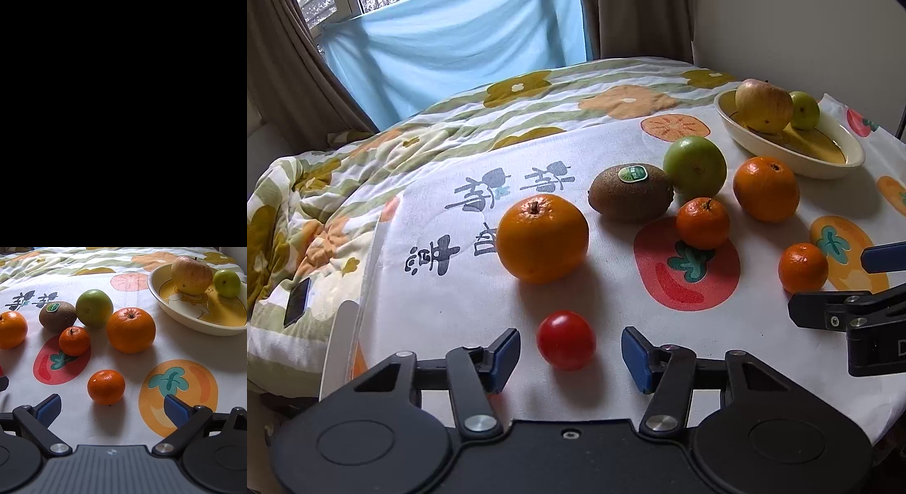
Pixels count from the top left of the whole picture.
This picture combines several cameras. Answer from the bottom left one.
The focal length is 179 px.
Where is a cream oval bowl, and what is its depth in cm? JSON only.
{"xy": [178, 312], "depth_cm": 20.7}
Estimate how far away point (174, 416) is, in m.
0.114
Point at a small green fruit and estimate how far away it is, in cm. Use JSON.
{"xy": [227, 283], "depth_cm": 24.2}
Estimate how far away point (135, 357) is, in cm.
21.6
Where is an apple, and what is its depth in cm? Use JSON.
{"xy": [191, 274], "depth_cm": 23.6}
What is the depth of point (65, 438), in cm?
16.2
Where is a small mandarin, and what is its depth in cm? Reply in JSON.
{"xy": [106, 387], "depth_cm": 16.6}
